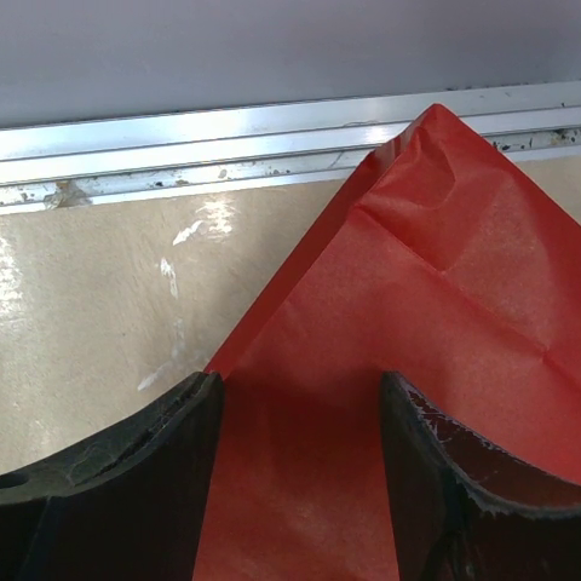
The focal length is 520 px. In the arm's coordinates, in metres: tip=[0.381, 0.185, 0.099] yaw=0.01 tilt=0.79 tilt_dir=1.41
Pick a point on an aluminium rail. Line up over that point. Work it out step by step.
Aluminium rail: pixel (107, 150)
Spot straight below the gripper: (292, 369)
Error right in the picture: about -0.074 m
Error up in the picture: about 0.085 m
Picture right, in the arm's axes = (cos(yaw), sin(yaw)) = (cos(0.01), sin(0.01)) = (1.000, 0.010)
Picture up, in the arm's axes = (-sin(yaw), cos(yaw)) = (-0.010, 1.000)
Move = error right * picture right + error up * picture up = -0.074 * (1.000, 0.010) + 0.085 * (-0.010, 1.000) = (-0.075, 0.084) m
Goal = tip + move = (0.381, 0.185) + (-0.075, 0.084) = (0.306, 0.269) m
Length of the move = sqrt((-0.075)^2 + 0.084^2) = 0.113 m
Already lined up (within 0.02 m)? 0.113 >= 0.02, so no
